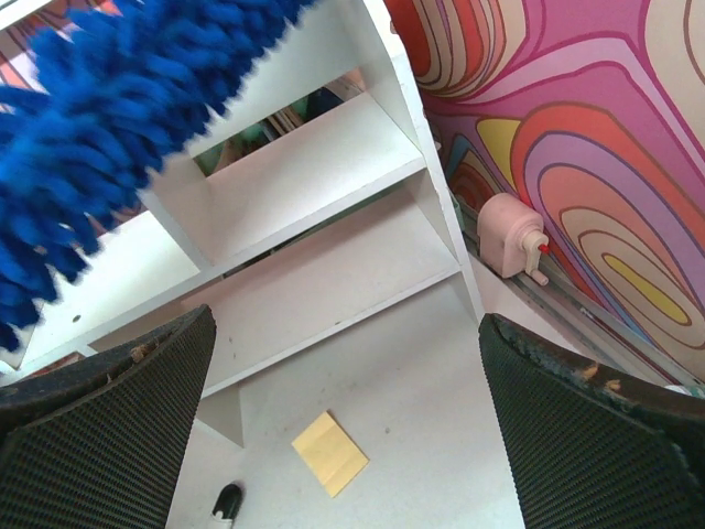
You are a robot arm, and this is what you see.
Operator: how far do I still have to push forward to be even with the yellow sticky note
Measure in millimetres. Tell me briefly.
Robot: Roughly 71 millimetres ahead of the tips.
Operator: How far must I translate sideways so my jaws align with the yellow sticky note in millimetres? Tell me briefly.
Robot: Maybe 28 millimetres to the left.
